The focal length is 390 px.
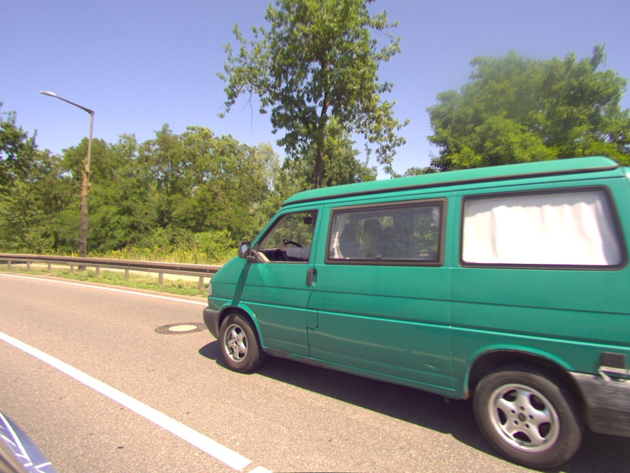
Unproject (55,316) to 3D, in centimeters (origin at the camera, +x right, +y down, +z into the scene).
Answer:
(-514, 154, 790)

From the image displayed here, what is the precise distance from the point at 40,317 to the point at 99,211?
30102mm

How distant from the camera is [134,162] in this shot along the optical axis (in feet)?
126

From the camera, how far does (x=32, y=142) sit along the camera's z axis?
23.9 metres

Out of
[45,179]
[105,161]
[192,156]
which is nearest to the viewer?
[192,156]

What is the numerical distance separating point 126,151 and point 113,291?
2991cm

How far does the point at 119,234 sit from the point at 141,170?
406 inches

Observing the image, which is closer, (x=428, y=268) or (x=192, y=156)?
(x=428, y=268)

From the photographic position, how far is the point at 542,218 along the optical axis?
242 centimetres

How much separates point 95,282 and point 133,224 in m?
21.7

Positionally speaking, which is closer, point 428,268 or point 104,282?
point 428,268

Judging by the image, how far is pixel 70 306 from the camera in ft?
29.2

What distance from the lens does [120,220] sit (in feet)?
124

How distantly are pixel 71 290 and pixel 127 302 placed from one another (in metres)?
3.61

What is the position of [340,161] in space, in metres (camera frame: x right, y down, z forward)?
(1.64, -4.68, 25.00)

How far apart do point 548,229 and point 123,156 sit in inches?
1585

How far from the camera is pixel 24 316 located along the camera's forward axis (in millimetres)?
7800

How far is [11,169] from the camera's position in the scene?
24739 millimetres

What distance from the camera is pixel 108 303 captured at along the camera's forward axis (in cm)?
918

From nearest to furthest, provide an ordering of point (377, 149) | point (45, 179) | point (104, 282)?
point (377, 149)
point (104, 282)
point (45, 179)

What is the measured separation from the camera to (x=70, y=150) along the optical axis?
37733 mm

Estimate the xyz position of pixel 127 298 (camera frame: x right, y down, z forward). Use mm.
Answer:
(-4798, 1535, 10165)

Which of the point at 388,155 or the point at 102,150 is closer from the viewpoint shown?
the point at 388,155
